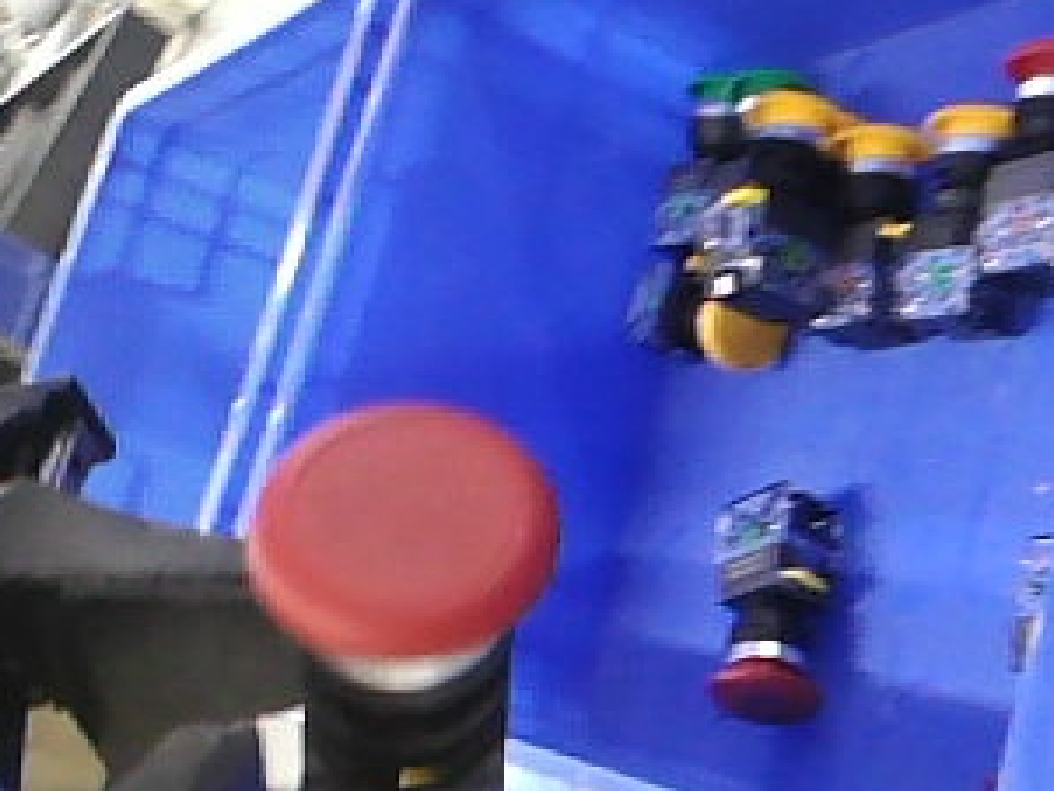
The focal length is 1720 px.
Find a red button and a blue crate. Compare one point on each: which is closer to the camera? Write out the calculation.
Red button: at (404, 540), depth ≈ 20.8 cm
Blue crate: at (194, 236), depth ≈ 110.6 cm
Compare the depths: 20.8 < 110.6
Answer: red button
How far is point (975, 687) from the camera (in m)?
0.53
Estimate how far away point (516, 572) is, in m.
0.21
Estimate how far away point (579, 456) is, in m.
0.71
